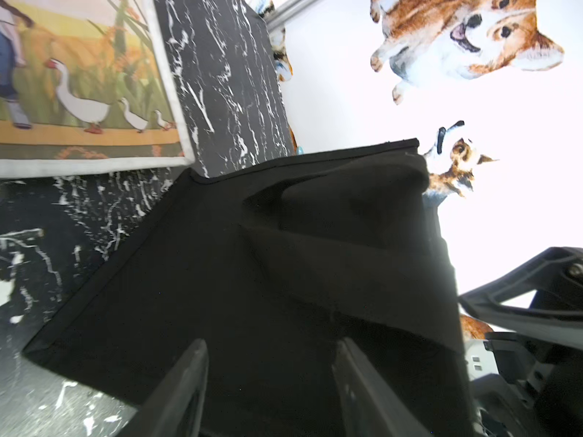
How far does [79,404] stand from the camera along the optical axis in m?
0.21

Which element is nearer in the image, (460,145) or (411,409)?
(411,409)

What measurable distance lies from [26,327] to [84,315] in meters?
0.04

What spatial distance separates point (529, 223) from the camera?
57.1 cm

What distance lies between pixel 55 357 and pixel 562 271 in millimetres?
344

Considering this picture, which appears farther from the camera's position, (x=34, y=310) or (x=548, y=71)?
(x=548, y=71)

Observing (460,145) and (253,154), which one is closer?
(253,154)

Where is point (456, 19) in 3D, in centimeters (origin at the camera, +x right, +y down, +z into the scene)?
(36.2, -41.3, 55.9)

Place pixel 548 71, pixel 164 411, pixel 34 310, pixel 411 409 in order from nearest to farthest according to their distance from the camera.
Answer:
pixel 164 411 < pixel 411 409 < pixel 34 310 < pixel 548 71

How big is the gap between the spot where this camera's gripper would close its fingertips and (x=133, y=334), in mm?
151

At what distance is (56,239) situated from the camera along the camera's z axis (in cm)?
20.6

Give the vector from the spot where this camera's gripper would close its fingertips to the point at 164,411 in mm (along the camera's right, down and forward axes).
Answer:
(-25, -3, -36)

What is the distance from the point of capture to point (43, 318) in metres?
0.19

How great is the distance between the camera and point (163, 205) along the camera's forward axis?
0.28 m

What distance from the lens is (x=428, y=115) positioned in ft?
2.02

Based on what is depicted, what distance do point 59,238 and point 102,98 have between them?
5.46 inches

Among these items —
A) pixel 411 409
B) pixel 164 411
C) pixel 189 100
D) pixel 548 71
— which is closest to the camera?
pixel 164 411

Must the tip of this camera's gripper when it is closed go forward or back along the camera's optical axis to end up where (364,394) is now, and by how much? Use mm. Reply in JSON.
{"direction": "back", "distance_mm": 25}

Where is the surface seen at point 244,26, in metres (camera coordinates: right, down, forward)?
(-0.113, -0.430, 0.566)

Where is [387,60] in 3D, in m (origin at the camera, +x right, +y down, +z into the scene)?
(0.240, -0.375, 0.628)

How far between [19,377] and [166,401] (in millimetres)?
223

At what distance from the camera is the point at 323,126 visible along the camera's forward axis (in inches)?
28.57

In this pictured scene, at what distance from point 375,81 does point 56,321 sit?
0.74m

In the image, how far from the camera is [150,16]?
291 mm

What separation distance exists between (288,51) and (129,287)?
75.4 centimetres

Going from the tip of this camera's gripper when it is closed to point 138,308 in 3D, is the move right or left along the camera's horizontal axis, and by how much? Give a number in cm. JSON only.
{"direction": "left", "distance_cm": 12.1}

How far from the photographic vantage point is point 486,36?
1.788ft
